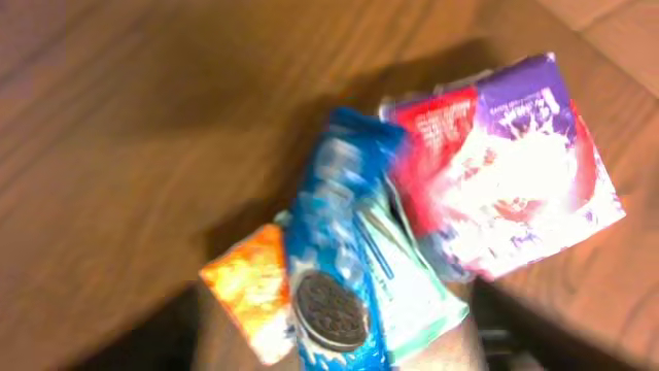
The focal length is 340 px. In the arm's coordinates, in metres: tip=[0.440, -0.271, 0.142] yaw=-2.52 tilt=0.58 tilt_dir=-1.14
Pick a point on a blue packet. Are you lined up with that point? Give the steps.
Blue packet: pixel (331, 279)
Where the gripper would land: (306, 268)
Gap right in the picture ≈ 0.014 m
Gap up in the picture ≈ -0.006 m
Picture right, in the arm's axes = (cos(yaw), sin(yaw)) = (cos(-2.52), sin(-2.52)) = (-0.813, -0.582)
Picture up, in the arm's axes = (-sin(yaw), cos(yaw)) = (0.582, -0.813)
Move = gap right * picture right + gap up * picture up = 0.014 * (-0.813, -0.582) + (-0.006) * (0.582, -0.813) = (-0.015, -0.003) m
Goal = tip + move = (0.440, -0.271) + (-0.015, -0.003) = (0.425, -0.274) m
Distance to move = sqrt((-0.015)^2 + (-0.003)^2) = 0.015 m
Lined up (within 0.02 m)? 0.015 < 0.02, so yes
